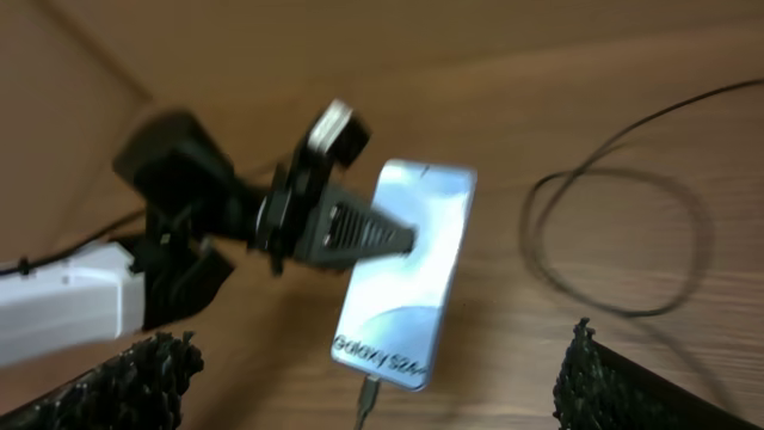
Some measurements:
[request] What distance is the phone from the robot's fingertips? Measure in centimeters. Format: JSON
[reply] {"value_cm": 18.5}
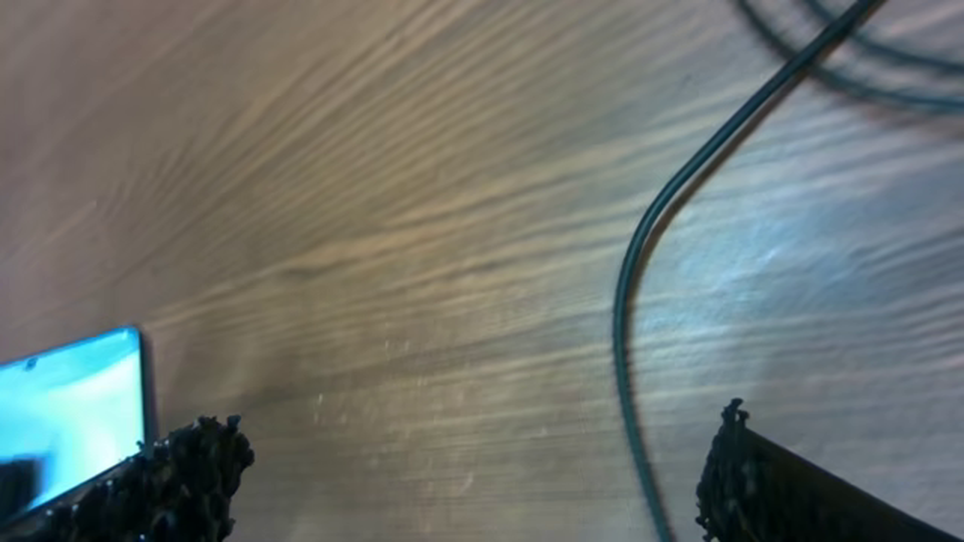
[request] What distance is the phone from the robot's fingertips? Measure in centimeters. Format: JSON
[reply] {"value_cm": 40.1}
